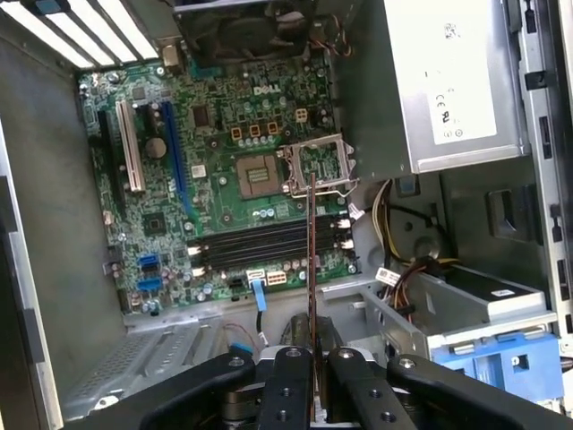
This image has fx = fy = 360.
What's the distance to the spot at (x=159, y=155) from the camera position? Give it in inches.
13.6

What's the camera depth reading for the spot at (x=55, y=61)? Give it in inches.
12.3

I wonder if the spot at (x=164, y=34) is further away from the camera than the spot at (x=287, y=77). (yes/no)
no

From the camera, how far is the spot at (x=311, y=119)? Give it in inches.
14.1

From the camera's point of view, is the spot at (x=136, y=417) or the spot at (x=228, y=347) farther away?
spot at (x=228, y=347)

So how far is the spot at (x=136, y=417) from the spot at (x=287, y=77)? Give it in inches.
13.2

